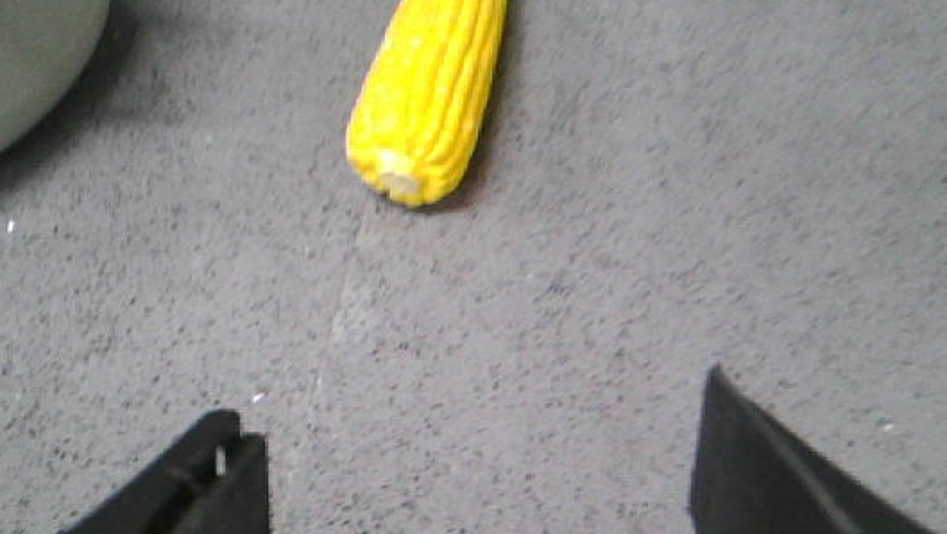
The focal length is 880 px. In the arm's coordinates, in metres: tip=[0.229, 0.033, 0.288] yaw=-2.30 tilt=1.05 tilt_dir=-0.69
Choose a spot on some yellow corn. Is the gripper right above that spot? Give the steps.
Yellow corn: at (418, 115)
Spot straight below the gripper: below the picture
Gap right in the picture: about -0.030 m
Gap up in the picture: about 0.200 m
Picture right, in the arm's axes = (cos(yaw), sin(yaw)) = (cos(-2.30), sin(-2.30)) = (-0.666, -0.746)
Picture up, in the arm's axes = (-sin(yaw), cos(yaw)) = (0.746, -0.666)
Move = gap right * picture right + gap up * picture up = -0.030 * (-0.666, -0.746) + 0.200 * (0.746, -0.666) = (0.169, -0.111) m
Goal = tip + move = (0.229, 0.033) + (0.169, -0.111) = (0.398, -0.078) m
Distance to move = sqrt(0.169^2 + (-0.111)^2) = 0.202 m
Lined up (within 0.02 m)? 0.202 >= 0.02, so no
